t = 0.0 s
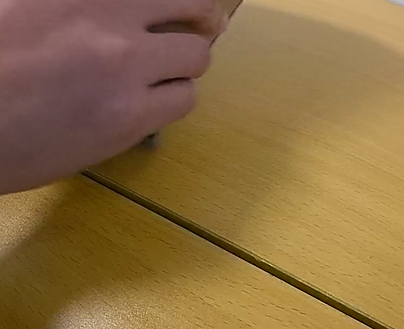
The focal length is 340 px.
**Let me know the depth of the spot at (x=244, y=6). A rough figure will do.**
39 cm

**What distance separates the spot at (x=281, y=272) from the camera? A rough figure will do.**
12 cm

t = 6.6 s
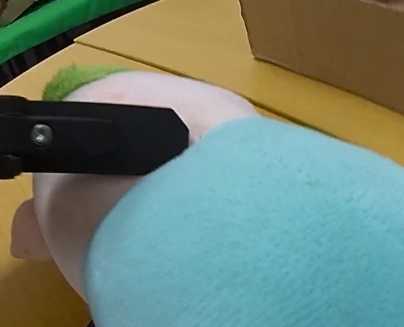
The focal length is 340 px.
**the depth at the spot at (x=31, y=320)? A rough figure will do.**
15 cm

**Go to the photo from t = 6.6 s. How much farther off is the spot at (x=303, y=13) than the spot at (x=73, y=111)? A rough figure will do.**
13 cm

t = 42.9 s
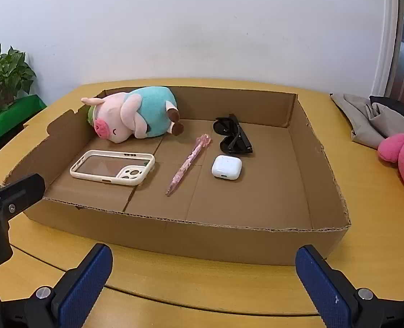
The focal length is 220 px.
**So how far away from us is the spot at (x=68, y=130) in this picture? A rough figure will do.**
37 cm

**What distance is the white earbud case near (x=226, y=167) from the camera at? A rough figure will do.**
33 cm

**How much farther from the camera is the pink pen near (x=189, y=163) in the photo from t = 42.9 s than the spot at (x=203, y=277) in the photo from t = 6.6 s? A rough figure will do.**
30 cm

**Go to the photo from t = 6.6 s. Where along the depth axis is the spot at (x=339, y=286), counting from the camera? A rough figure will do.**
5 cm

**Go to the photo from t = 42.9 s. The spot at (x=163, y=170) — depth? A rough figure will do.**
36 cm

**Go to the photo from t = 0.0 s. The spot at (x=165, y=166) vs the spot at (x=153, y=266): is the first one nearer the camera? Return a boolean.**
false

